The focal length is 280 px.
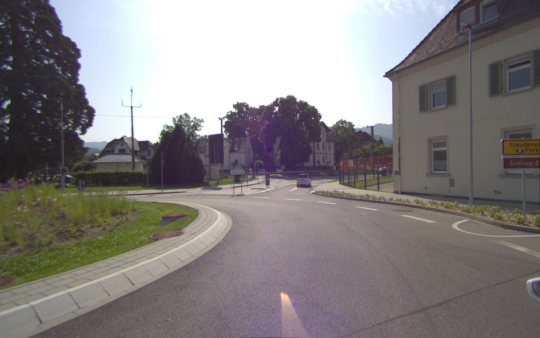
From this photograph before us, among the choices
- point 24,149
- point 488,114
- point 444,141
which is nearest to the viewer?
point 488,114

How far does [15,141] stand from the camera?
28.7 meters

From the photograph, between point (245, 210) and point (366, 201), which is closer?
point (245, 210)

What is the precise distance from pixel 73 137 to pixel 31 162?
4.65 meters

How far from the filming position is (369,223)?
8049 millimetres

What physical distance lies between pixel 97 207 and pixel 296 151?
58.5 metres

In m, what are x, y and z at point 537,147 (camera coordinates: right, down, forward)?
(8.12, -0.68, 8.46)

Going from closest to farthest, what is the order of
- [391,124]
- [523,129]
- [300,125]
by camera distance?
[523,129] < [391,124] < [300,125]

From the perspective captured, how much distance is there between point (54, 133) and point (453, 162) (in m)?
41.2

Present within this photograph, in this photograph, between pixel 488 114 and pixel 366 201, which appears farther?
pixel 488 114

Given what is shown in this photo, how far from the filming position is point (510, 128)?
14287 millimetres

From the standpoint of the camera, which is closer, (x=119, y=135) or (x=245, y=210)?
(x=245, y=210)

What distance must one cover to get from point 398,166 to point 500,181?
21.3 ft

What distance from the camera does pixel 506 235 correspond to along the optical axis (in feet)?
21.8

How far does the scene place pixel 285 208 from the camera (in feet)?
36.3

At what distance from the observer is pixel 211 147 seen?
131 ft

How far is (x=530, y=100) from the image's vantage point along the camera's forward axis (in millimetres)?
13395

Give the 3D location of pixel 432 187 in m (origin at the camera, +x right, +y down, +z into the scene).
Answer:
(10.50, 1.05, 18.08)

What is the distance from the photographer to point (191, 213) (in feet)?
28.4

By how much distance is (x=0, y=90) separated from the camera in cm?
3109

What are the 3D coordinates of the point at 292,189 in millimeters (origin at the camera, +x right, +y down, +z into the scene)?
(1863, 1650, 25630)

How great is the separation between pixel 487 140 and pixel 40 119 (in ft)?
143

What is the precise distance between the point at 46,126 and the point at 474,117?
129ft
